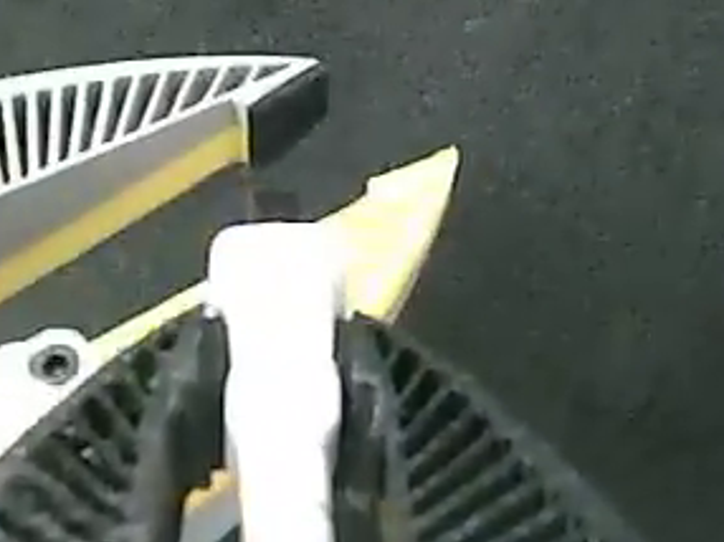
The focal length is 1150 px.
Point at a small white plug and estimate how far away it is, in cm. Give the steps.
Position in the image: (279, 403)
Opposite edges: (224, 424), (340, 424)
Size in the image = 340 − 224 = 116 px
Real size ≈ 1.2 cm
Distance = focal length × real size ÷ size in the image = 1150 × 1.2 ÷ 116 = 11.9 cm
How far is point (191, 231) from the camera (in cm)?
26.0
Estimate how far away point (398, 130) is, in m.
0.26
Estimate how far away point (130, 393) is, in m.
0.12
